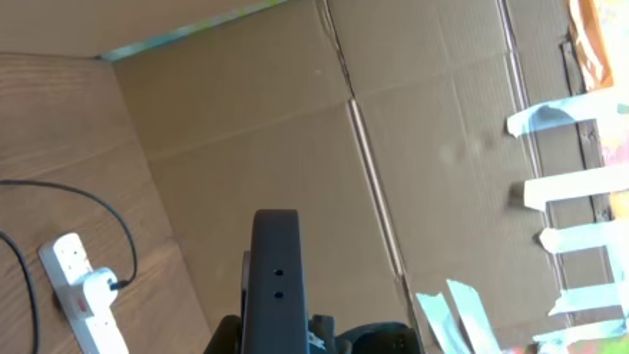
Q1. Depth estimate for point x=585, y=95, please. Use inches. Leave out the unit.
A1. 35.4

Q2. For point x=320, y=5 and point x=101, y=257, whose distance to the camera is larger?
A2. point x=320, y=5

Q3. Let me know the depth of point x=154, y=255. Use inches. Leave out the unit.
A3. 34.0

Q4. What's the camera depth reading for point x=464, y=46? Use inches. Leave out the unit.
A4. 34.9

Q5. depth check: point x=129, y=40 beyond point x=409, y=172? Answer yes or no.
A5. No.

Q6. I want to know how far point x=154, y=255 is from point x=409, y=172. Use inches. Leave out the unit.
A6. 20.4

